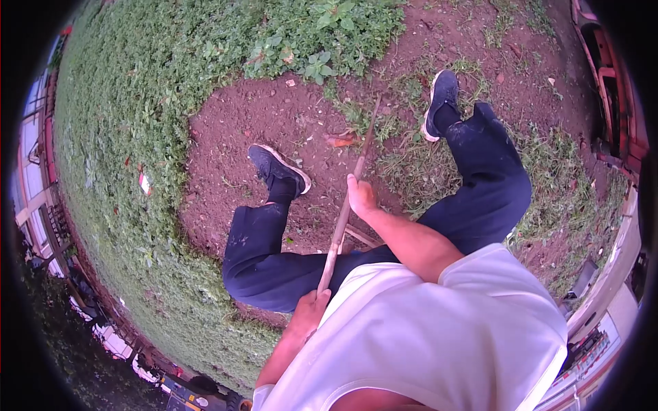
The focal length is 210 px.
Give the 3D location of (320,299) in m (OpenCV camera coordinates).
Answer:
(-0.031, 0.218, 0.441)

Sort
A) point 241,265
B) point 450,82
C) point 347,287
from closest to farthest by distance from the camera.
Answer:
1. point 347,287
2. point 241,265
3. point 450,82

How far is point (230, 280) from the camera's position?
1.432 feet

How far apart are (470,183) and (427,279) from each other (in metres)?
0.208

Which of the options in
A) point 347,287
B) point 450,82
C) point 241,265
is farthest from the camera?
point 450,82

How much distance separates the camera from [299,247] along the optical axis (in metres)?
0.937

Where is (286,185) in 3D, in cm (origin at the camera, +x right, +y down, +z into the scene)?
(-16.1, -6.0, 69.2)

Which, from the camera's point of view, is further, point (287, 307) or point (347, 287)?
point (287, 307)

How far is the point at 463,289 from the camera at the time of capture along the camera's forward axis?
18.9 cm

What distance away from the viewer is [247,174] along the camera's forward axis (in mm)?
816

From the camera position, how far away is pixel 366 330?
22.3 centimetres

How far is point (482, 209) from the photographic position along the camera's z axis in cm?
31.4

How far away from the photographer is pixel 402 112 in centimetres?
63.7

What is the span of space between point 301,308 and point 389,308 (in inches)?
10.21

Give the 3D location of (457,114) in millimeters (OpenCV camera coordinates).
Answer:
(385, -278, 534)

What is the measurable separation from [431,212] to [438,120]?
0.316 metres

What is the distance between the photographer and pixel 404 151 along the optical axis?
2.320 feet

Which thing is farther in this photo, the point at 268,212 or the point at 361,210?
the point at 268,212

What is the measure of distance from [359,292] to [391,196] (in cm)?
51.0

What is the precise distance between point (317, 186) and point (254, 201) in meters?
0.287

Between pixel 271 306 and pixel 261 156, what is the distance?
0.490 meters

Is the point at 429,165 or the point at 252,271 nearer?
the point at 252,271

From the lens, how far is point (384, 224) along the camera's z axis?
1.496 ft
